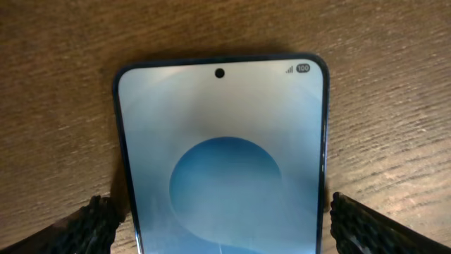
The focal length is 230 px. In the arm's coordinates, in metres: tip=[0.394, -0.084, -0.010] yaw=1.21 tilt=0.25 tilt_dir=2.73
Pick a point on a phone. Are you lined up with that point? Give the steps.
Phone: pixel (221, 117)
Where the gripper would land: (223, 208)
Gap right in the image ~ 0.000 m
Gap up in the image ~ 0.040 m
Image right, in the arm's axes = (cos(yaw), sin(yaw)) = (cos(1.21), sin(1.21)) = (0.353, 0.936)
Image up, in the arm's axes = (-sin(yaw), cos(yaw)) = (-0.936, 0.353)
Move = gap right * image right + gap up * image up = 0.000 * (0.353, 0.936) + 0.040 * (-0.936, 0.353) = (-0.037, 0.014) m
New position = tip + move = (0.394, -0.084) + (-0.037, 0.014) = (0.357, -0.070) m
Length of the move = sqrt((-0.037)**2 + 0.014**2) = 0.040 m
Lined up (within 0.02 m)? 0.040 >= 0.02, so no
